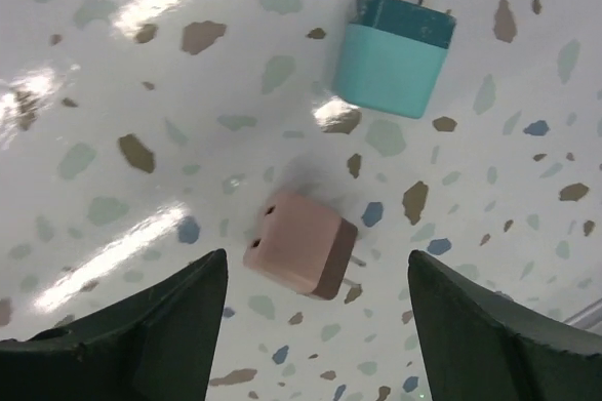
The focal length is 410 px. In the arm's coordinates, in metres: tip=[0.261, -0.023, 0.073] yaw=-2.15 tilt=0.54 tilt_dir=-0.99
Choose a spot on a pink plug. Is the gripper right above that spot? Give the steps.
Pink plug: pixel (303, 247)
Spot straight below the gripper: (294, 214)
Offset right in the picture ≈ 0.003 m
Offset up in the picture ≈ -0.016 m
Picture right, in the arm's axes = (cos(yaw), sin(yaw)) = (cos(-2.15), sin(-2.15)) = (-0.547, -0.837)
Picture up, in the arm's axes = (-sin(yaw), cos(yaw)) = (0.837, -0.547)
Move = offset right * picture right + offset up * picture up = 0.003 * (-0.547, -0.837) + (-0.016) * (0.837, -0.547) = (-0.015, 0.006) m
New position = tip + move = (0.261, -0.023) + (-0.015, 0.006) = (0.246, -0.017) m
Length of the move = sqrt((-0.015)^2 + 0.006^2) = 0.016 m
Lined up (within 0.02 m)? 0.016 < 0.02, so yes
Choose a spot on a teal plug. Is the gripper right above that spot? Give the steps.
Teal plug: pixel (396, 44)
Spot straight below the gripper: (294, 214)
Offset right in the picture ≈ 0.043 m
Offset up in the picture ≈ 0.075 m
Picture right, in the arm's axes = (cos(yaw), sin(yaw)) = (cos(-2.15), sin(-2.15)) = (-0.547, -0.837)
Picture up, in the arm's axes = (-sin(yaw), cos(yaw)) = (0.837, -0.547)
Move = offset right * picture right + offset up * picture up = 0.043 * (-0.547, -0.837) + 0.075 * (0.837, -0.547) = (0.039, -0.077) m
New position = tip + move = (0.261, -0.023) + (0.039, -0.077) = (0.300, -0.100) m
Length of the move = sqrt(0.039^2 + (-0.077)^2) = 0.086 m
Lined up (within 0.02 m)? 0.086 >= 0.02, so no
